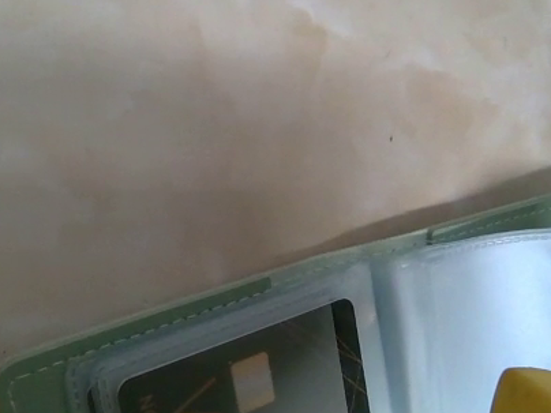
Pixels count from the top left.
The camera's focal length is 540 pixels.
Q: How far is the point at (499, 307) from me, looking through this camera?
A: The camera is 5.3 in from the point at (499, 307).
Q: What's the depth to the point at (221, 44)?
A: Looks like 4.5 in.
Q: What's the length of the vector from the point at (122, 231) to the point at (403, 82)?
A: The distance is about 3.1 in.
